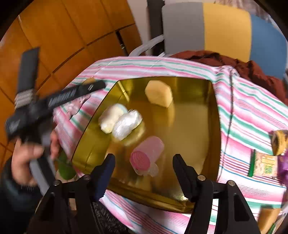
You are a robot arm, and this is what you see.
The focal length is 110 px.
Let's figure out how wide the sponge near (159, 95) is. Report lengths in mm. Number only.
69
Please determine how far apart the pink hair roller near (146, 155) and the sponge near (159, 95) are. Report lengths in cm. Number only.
14.8
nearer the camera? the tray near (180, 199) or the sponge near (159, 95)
tray
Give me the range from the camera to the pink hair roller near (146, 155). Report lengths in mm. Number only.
145
